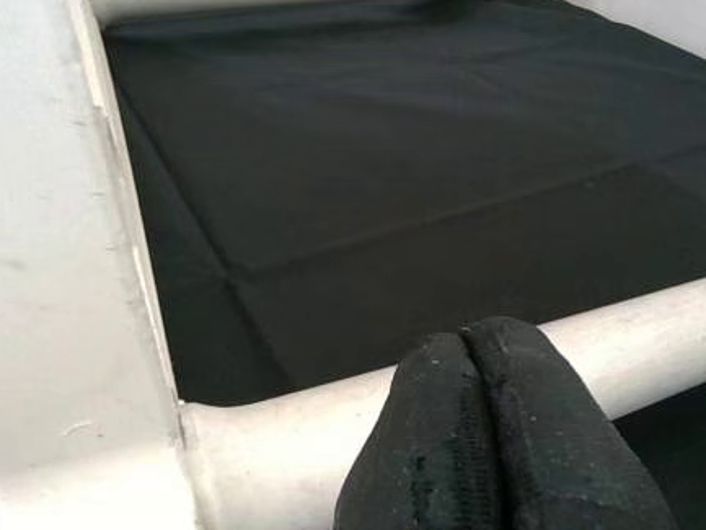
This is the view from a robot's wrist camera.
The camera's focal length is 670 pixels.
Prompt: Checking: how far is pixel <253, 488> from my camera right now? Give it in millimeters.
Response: about 183mm

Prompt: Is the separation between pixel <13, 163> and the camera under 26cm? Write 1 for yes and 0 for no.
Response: 1

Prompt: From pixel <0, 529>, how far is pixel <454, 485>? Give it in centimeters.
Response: about 13.8cm

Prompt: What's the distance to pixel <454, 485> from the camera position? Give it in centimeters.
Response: about 6.3cm

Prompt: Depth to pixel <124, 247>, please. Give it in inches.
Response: about 5.5in

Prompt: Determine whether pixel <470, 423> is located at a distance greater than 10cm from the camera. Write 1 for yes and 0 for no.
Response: 0

